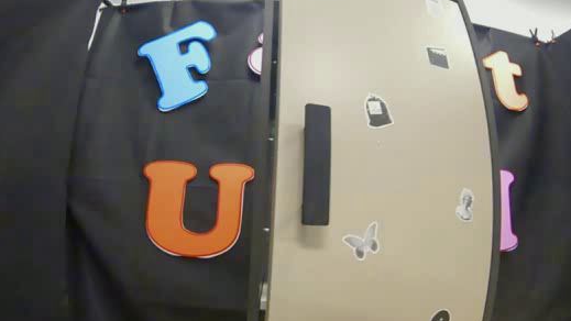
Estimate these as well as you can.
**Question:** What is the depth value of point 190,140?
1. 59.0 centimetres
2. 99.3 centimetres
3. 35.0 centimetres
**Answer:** 2

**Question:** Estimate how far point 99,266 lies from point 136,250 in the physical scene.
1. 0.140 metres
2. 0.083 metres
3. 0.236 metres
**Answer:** 1

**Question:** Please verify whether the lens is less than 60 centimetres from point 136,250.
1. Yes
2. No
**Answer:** 2

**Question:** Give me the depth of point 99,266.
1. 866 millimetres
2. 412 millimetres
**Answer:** 1

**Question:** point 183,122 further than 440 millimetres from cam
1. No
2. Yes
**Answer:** 2

